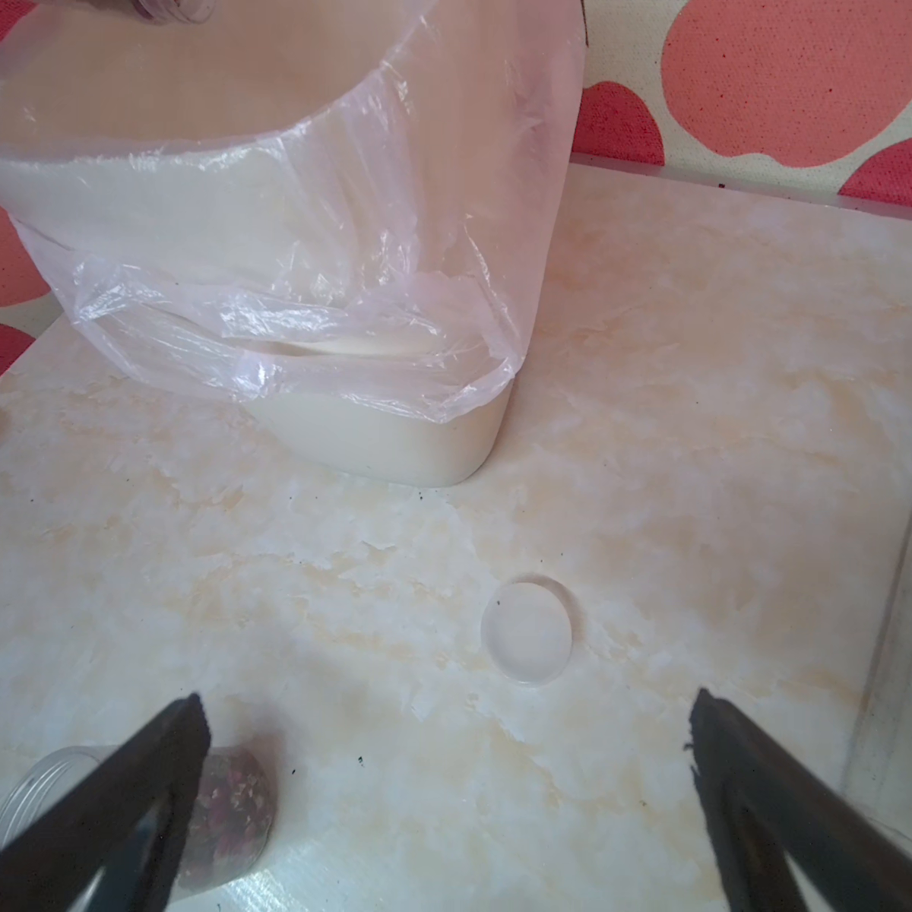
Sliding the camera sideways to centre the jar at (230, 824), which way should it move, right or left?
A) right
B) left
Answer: B
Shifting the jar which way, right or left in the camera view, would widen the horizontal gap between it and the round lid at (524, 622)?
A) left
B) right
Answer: A
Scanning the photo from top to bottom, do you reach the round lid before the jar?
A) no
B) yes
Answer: B
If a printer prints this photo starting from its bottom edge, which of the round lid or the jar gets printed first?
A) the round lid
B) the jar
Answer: B
